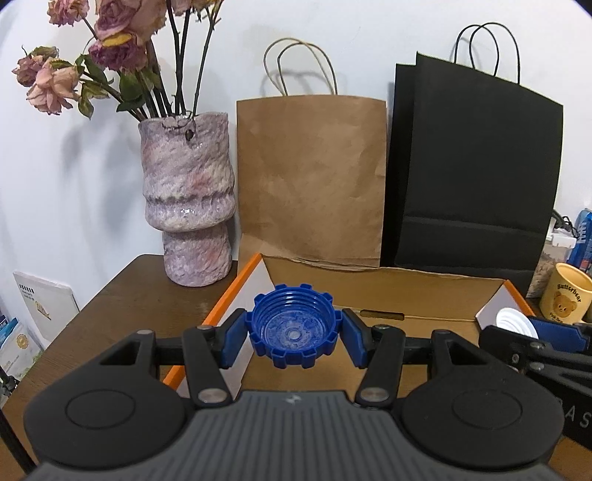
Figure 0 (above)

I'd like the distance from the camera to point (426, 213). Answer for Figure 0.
307 mm
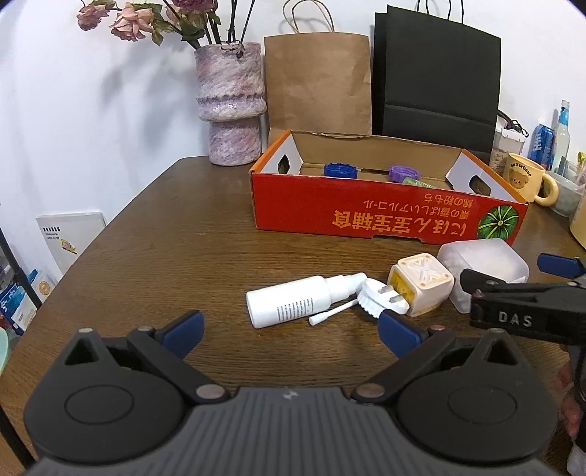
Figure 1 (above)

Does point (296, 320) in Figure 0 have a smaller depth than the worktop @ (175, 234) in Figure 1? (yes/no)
yes
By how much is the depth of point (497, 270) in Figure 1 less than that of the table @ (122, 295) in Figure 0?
167 mm
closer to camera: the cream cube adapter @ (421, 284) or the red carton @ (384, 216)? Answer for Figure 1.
the cream cube adapter
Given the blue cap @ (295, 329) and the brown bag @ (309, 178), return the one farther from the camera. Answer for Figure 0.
the brown bag
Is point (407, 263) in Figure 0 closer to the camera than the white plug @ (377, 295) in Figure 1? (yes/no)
no
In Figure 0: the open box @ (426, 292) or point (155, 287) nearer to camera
the open box @ (426, 292)
